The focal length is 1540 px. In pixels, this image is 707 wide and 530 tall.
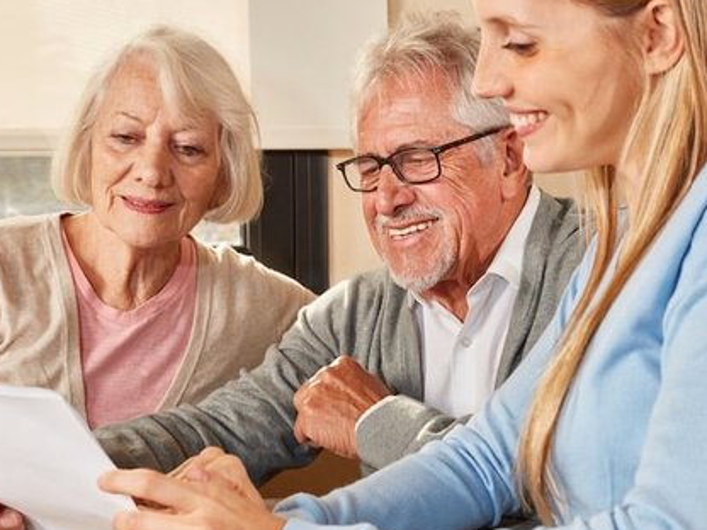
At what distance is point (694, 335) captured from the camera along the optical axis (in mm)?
1034

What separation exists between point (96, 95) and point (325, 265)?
1.56 ft

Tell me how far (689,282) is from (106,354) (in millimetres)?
1262

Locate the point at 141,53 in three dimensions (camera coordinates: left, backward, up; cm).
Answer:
(30, -217, 30)

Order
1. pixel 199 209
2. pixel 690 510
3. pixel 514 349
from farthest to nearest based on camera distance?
pixel 199 209 → pixel 514 349 → pixel 690 510

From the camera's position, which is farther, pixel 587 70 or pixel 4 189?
pixel 4 189

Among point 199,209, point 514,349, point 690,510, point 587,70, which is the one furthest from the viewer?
point 199,209

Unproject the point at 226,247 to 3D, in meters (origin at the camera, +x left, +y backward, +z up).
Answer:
(0.19, -2.36, 0.03)

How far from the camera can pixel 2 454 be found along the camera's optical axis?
1514 mm

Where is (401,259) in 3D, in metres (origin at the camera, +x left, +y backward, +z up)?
(-0.06, -1.96, 0.01)

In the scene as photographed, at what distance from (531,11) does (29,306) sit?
45.1 inches

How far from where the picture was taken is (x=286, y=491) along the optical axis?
2.45m

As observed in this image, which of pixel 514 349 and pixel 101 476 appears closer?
pixel 101 476

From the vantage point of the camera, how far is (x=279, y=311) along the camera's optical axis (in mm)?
2294

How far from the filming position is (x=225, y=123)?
2191mm

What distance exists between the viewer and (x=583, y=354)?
120cm

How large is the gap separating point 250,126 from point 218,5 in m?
0.30

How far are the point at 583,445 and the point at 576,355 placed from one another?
7 cm

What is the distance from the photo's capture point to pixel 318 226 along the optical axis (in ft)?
8.00

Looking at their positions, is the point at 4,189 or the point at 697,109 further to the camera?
the point at 4,189

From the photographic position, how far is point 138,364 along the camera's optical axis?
220 centimetres

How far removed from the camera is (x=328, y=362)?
6.80ft

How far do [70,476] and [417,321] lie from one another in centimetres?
72
